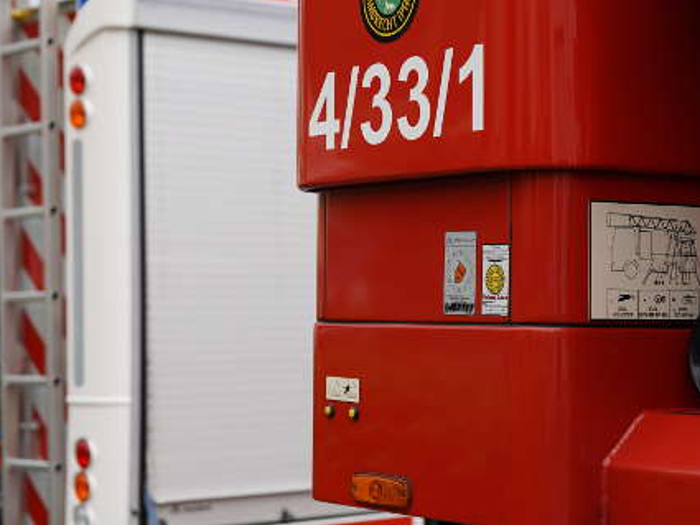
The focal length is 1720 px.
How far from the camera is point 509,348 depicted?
10.2 feet

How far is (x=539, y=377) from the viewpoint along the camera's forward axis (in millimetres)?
3055

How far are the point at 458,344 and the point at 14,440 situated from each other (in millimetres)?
3647

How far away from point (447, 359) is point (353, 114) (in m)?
0.55

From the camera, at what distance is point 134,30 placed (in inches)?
238

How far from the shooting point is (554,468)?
305 centimetres

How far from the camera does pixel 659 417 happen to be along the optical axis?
3.10 metres

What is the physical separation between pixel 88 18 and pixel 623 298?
3412 millimetres

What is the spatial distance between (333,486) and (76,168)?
2.91m

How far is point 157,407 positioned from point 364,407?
108 inches

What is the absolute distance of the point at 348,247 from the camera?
11.5 feet

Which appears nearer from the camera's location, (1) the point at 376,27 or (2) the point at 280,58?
(1) the point at 376,27

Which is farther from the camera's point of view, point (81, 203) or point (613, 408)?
point (81, 203)

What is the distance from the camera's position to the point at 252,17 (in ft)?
20.9

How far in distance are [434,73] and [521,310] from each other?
1.59 feet

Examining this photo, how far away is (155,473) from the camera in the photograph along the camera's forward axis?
607 cm

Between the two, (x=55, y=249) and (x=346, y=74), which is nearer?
(x=346, y=74)

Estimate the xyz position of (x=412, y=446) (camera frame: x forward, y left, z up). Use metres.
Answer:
(3.32, -0.12, -0.35)

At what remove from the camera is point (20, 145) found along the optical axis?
6623 mm

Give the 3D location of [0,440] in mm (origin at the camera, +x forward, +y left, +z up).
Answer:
(6996, 1431, -730)

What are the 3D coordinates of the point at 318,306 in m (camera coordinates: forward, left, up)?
(3.59, 0.07, -0.09)
